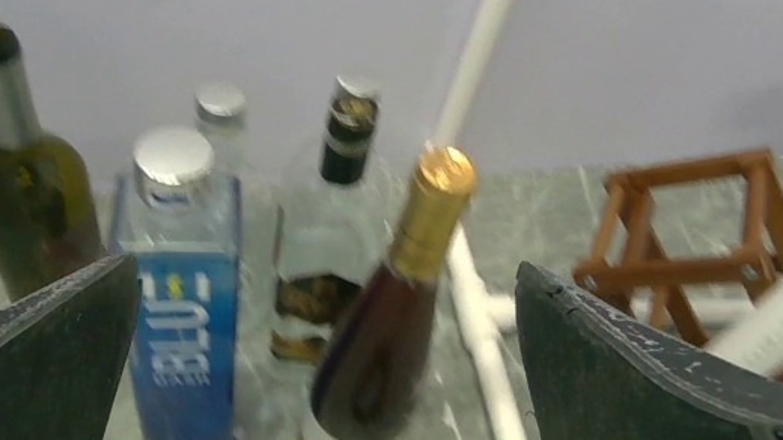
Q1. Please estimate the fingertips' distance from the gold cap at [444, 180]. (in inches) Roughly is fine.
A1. 6 inches

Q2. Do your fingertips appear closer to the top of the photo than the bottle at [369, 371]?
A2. yes

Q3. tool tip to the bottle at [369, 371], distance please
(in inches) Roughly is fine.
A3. 10 inches

